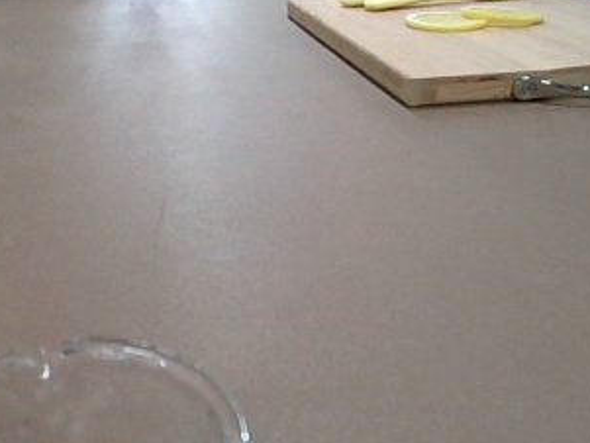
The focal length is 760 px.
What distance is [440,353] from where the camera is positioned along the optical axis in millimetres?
223

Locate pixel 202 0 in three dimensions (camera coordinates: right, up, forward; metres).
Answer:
(-0.105, 0.249, 0.847)

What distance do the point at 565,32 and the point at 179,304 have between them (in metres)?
0.41

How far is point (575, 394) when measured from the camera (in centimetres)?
20.9

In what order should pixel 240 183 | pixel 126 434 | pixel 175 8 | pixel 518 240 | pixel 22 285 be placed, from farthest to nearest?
pixel 175 8, pixel 240 183, pixel 518 240, pixel 22 285, pixel 126 434

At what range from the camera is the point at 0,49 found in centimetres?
61.5

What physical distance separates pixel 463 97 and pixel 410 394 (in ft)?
0.92

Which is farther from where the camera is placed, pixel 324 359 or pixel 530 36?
pixel 530 36

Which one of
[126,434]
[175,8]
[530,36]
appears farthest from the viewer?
[175,8]

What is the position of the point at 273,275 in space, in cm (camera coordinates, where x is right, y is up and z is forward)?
(-0.8, -1.8, 26.3)

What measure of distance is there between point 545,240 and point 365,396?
120 mm

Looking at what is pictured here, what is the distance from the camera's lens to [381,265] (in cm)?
27.1

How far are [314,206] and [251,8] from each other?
1.678 ft

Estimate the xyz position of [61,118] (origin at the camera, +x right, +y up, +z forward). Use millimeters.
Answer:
(-138, 61, 433)

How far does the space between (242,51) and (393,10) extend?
5.36 inches

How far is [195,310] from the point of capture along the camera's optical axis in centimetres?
24.0

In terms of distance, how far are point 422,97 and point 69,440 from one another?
346 millimetres

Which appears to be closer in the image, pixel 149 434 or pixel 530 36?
pixel 149 434

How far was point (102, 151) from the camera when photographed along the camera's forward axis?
378mm

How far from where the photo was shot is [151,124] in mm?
420

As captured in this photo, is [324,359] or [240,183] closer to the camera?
[324,359]

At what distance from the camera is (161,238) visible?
0.29 m

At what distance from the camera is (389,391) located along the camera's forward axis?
8.13 inches
